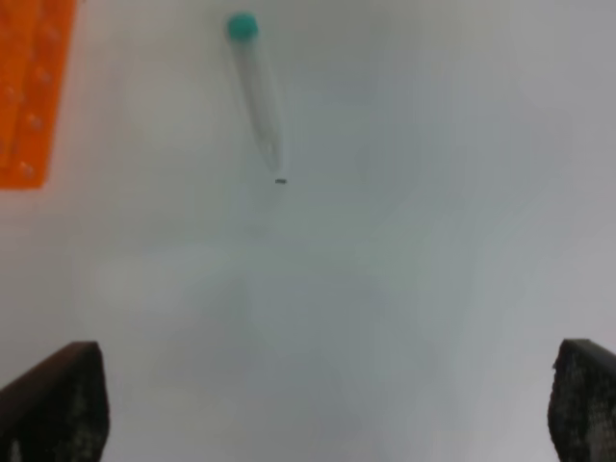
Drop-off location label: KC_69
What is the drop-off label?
KC_69
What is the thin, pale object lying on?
It is lying on a pale, smooth surface.
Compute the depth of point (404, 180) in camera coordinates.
The camera is 40.3 cm from point (404, 180).
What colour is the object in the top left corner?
Orange
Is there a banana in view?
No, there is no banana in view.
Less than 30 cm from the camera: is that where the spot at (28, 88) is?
No
